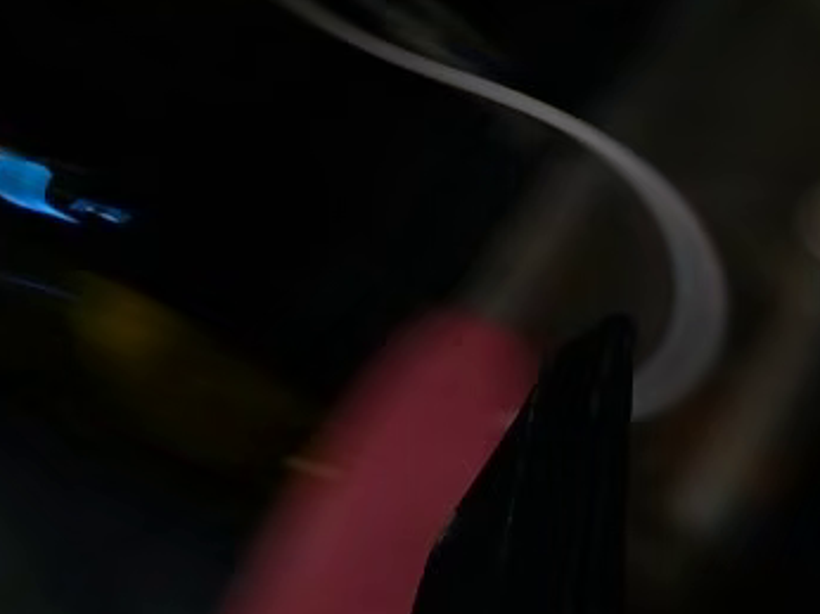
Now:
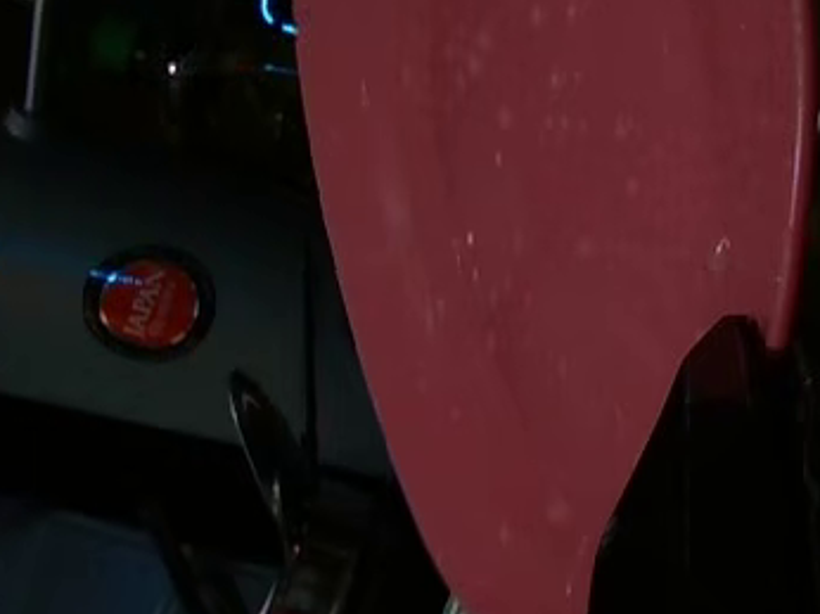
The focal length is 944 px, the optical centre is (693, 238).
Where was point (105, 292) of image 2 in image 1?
out of view
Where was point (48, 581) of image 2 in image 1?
out of view
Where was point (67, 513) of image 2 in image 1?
out of view
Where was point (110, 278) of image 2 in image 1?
out of view
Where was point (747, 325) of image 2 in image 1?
on the gripper
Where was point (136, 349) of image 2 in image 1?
out of view
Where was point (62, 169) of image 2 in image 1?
out of view
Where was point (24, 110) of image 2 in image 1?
out of view
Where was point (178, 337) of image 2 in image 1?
out of view
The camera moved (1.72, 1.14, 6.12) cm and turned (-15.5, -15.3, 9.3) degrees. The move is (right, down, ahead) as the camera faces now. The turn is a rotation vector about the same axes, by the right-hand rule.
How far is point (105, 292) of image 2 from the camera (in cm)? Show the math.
Same point in image 1: out of view, so can't triangulate
Depth ≈ 38.5 cm
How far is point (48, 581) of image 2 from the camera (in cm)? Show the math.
Same point in image 1: out of view, so can't triangulate
Depth ≈ 45.6 cm
